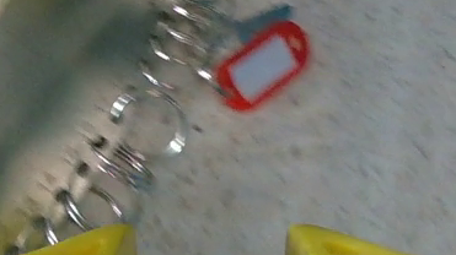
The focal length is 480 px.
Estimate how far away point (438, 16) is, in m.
0.241
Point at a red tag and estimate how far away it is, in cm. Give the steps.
Position in the image: (255, 74)
Opposite edges: (246, 44), (281, 87)
Size in the image = √((281 − 246)² + (87 − 44)²) = 55 px
True size ≈ 2.1 cm
Distance = focal length × true size ÷ size in the image = 480 × 2.1 ÷ 55 = 18.3 cm
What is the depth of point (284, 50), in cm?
18.8
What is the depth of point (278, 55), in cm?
18.6
